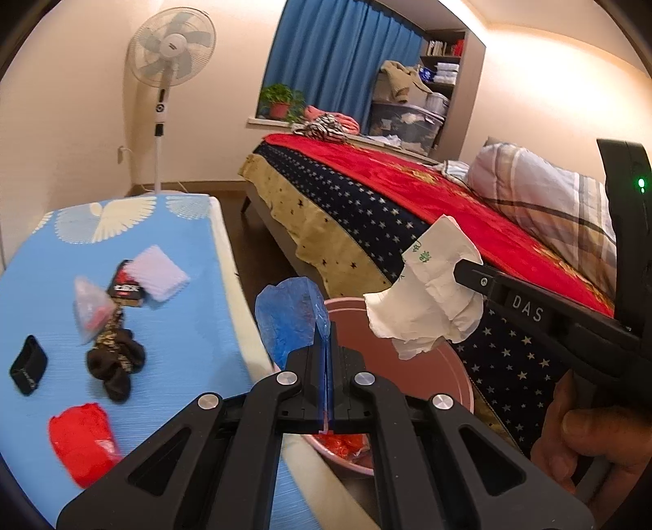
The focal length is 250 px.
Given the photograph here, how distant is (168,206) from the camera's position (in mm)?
440

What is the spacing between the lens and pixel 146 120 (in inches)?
38.90

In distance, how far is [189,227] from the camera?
15.36 inches

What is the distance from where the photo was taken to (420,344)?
20.2 cm

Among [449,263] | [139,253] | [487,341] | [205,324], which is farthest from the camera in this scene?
[139,253]

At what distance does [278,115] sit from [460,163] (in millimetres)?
1300

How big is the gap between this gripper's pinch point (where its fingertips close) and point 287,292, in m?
0.034

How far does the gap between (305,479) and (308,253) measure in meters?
0.511

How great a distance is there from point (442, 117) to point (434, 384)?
8.733 ft

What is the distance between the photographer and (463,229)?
33.7cm

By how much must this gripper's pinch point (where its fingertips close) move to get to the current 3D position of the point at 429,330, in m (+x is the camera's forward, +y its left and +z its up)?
(0.065, -0.087, -0.019)

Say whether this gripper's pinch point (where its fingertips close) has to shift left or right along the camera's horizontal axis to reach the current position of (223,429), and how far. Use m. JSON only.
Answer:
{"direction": "left", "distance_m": 0.030}

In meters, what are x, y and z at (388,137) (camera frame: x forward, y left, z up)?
(2.079, -0.582, 1.206)

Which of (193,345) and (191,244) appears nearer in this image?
(193,345)

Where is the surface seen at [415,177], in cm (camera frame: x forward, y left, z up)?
(62.8, -24.4, 24.2)

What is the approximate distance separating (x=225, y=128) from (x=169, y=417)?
1585 mm

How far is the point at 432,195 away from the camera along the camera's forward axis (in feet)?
1.473

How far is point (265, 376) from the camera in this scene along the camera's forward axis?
8.37 inches

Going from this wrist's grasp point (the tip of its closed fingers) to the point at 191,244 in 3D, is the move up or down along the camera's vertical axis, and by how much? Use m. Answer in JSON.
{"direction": "up", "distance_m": 0.070}

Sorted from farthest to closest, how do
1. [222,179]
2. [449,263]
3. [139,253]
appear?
[222,179]
[139,253]
[449,263]

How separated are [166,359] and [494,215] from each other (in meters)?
0.766

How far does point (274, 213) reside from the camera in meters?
0.805

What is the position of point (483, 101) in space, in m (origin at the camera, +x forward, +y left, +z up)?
(1.926, -1.740, 1.830)

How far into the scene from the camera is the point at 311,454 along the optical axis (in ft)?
0.524

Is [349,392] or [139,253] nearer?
[349,392]

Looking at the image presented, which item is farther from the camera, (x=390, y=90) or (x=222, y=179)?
(x=390, y=90)

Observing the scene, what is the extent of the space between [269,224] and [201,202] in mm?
444
